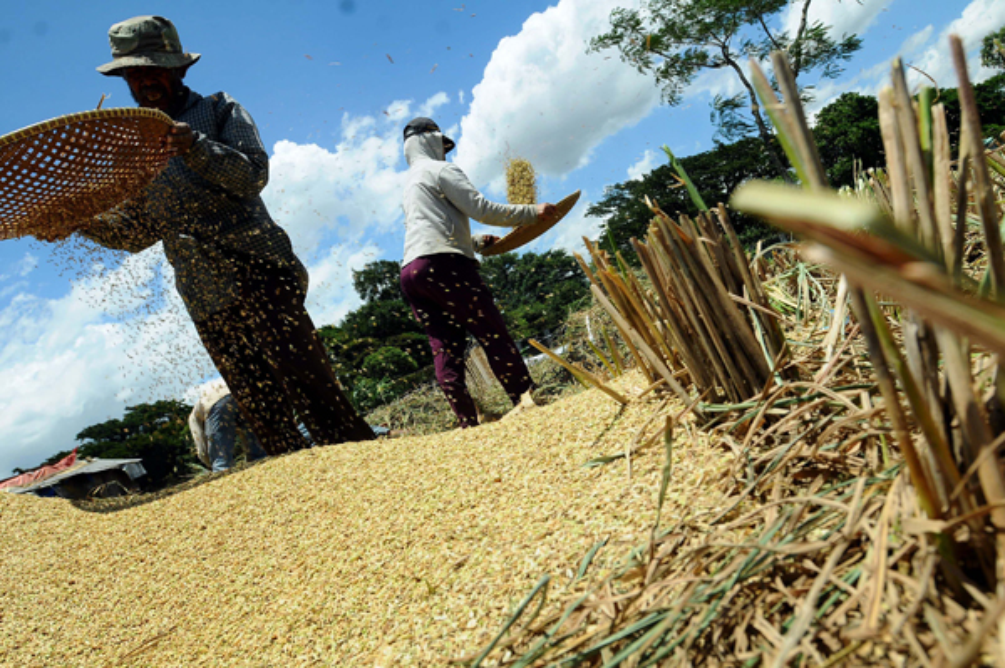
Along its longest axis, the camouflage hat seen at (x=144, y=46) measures 0.31 m.
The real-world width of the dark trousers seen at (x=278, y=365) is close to 0.40 m.
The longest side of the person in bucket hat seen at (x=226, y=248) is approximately 1.73 m.
